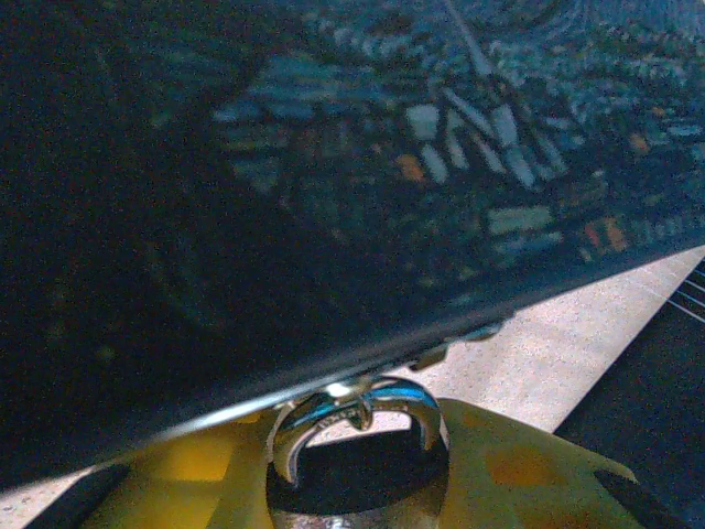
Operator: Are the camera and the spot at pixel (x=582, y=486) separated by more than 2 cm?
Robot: yes
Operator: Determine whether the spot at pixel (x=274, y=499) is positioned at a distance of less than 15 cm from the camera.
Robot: yes
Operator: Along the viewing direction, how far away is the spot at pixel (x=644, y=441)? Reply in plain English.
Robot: Maybe 61.3 cm.
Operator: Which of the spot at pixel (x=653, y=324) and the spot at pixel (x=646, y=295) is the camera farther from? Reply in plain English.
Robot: The spot at pixel (x=653, y=324) sits farther back.
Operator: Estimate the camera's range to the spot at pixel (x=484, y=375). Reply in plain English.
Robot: Somewhere near 40.9 cm.
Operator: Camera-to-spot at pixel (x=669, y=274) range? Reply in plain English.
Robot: About 54.3 cm from the camera.
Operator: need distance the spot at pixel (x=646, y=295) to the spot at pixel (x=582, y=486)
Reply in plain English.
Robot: That's roughly 59.3 cm.
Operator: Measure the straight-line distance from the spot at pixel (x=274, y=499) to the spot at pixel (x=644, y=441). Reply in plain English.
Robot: About 72.9 cm apart.
